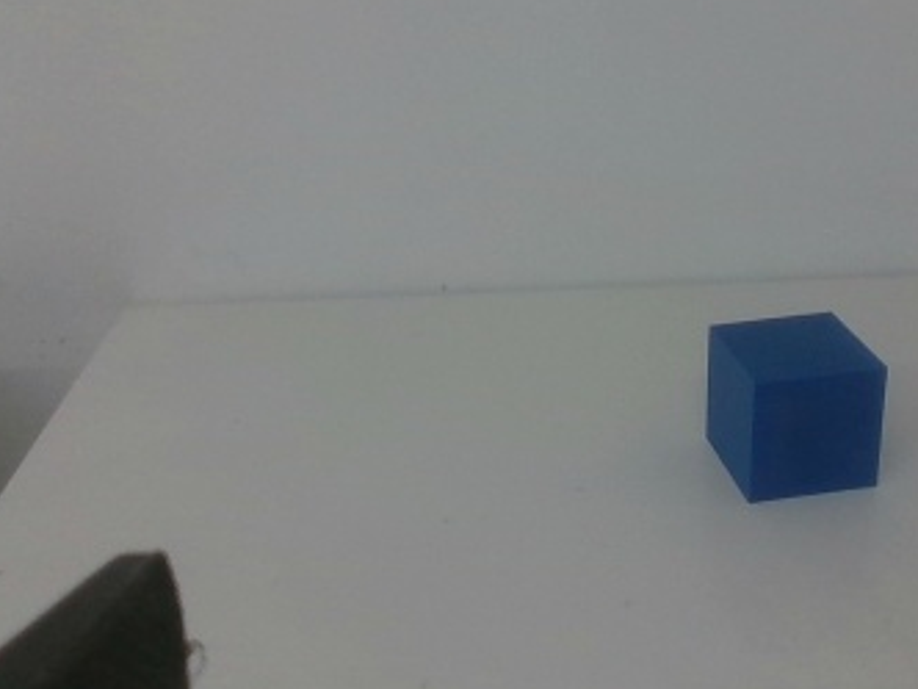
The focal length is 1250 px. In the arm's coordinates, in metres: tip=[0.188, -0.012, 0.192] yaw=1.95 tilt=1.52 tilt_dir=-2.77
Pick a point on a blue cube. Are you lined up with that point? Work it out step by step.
Blue cube: pixel (792, 405)
Spot straight below the gripper: below the picture
Offset right in the picture ≈ 0.087 m
Offset up in the picture ≈ 0.299 m
Picture right, in the arm's axes = (cos(yaw), sin(yaw)) = (cos(1.95), sin(1.95)) = (-0.370, 0.929)
Picture up, in the arm's axes = (-sin(yaw), cos(yaw)) = (-0.929, -0.370)
Move = offset right × picture right + offset up × picture up = 0.087 × (-0.370, 0.929) + 0.299 × (-0.929, -0.370) = (-0.310, -0.030) m
Goal = tip + move = (0.188, -0.012) + (-0.310, -0.030) = (-0.122, -0.042) m
Distance to move = √((-0.310)² + (-0.030)²) = 0.311 m
Lined up (within 0.02 m)? 0.311 ≥ 0.02, so no
